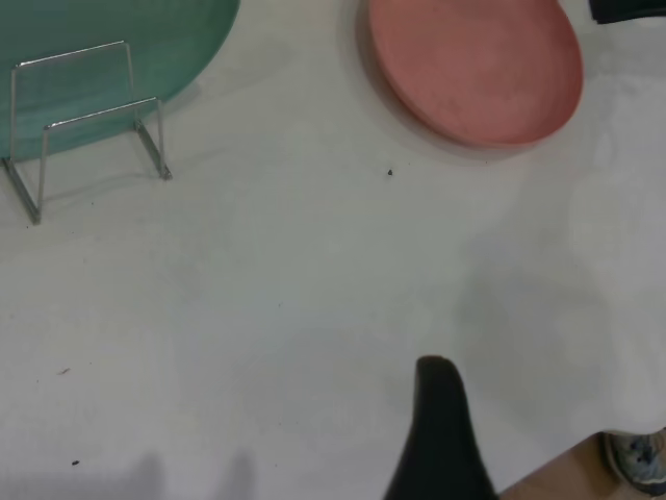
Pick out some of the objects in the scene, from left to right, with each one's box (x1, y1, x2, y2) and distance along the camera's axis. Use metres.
green plate: [0, 0, 239, 159]; 0.404 m
pink plate: [369, 0, 584, 148]; 0.556 m

